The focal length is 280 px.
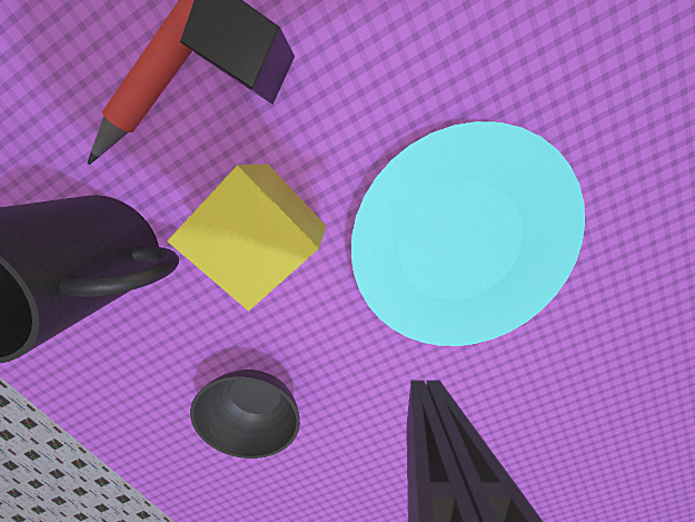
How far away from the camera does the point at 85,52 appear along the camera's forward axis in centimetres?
17.0

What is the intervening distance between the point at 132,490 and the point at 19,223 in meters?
2.174

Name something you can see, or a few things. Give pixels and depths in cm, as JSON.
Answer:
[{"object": "block", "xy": [249, 233], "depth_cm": 14.9}, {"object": "bowl", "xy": [246, 414], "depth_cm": 26.0}, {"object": "mug", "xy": [61, 256], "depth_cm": 14.2}, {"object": "marker", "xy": [145, 80], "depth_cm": 16.1}, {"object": "plate", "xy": [467, 234], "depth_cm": 20.4}]

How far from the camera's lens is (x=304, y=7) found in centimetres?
16.3

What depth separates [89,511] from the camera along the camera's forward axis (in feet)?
5.305

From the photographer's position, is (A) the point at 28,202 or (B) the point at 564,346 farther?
(B) the point at 564,346

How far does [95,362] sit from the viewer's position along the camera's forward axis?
246mm

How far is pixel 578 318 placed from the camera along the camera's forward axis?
0.761ft

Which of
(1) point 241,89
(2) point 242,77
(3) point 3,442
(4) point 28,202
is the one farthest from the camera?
(3) point 3,442

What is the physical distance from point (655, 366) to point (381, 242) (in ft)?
0.912

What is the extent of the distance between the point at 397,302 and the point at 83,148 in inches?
9.43

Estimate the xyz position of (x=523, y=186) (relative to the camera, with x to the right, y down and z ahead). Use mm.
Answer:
(118, -50, 188)

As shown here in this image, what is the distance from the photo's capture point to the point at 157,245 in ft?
0.686

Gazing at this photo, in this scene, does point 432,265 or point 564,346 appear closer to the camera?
point 432,265

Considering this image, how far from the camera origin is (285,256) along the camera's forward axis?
6.02 inches

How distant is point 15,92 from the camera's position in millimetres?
178

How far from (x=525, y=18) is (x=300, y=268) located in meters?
0.211

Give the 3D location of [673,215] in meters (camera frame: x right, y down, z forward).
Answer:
(0.238, -0.033, 0.203)
